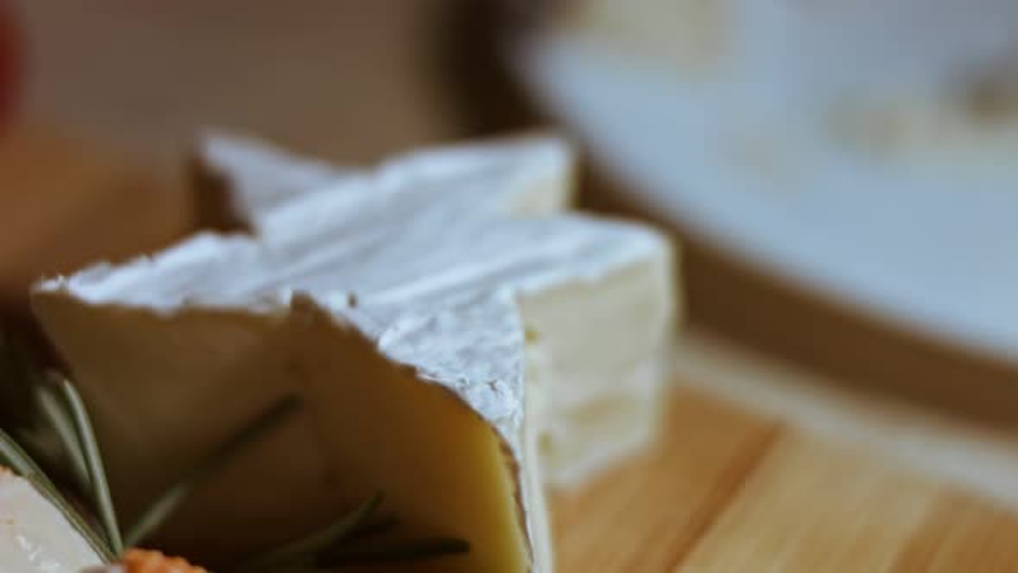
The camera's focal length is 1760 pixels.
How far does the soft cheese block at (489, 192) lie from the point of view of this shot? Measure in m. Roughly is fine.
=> 0.22 m
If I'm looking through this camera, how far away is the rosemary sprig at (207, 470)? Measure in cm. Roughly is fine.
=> 19 cm
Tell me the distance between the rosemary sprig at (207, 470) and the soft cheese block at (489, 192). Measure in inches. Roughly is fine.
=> 2 in
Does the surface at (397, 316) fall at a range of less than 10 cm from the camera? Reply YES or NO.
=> NO
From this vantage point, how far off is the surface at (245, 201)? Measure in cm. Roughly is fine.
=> 22 cm
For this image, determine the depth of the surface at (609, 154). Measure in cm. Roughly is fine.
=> 29 cm
